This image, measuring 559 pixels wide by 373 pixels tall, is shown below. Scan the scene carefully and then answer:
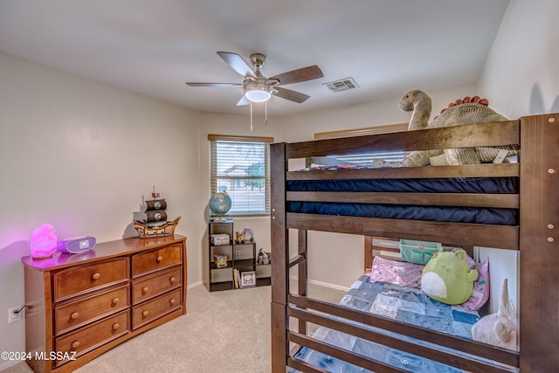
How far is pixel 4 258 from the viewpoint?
202 cm

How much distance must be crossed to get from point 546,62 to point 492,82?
3.50ft

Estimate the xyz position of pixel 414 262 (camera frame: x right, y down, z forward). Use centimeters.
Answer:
(149, 84, 278)

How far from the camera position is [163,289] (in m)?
2.62

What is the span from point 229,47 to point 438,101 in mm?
2401

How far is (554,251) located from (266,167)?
3389 mm

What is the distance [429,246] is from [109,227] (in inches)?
137

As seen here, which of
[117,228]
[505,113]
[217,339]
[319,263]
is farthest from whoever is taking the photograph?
[319,263]

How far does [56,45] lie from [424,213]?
2741mm

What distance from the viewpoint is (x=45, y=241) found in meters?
2.08

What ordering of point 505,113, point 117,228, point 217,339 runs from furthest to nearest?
point 117,228 > point 217,339 > point 505,113

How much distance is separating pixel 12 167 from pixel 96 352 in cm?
169

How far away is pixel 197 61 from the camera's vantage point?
217 centimetres

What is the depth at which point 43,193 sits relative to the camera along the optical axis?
2246 millimetres

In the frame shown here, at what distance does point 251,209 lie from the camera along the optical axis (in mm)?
3922

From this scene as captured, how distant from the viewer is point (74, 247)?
218 cm

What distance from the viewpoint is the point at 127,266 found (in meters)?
2.32

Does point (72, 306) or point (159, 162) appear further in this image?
point (159, 162)

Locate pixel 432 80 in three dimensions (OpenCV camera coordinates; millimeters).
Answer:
(1605, -1106, 2627)

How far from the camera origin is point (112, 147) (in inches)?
108

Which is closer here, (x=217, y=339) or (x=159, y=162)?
(x=217, y=339)

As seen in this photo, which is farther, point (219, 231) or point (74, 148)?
point (219, 231)

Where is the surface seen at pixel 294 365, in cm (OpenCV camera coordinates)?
(8, 95, 133)
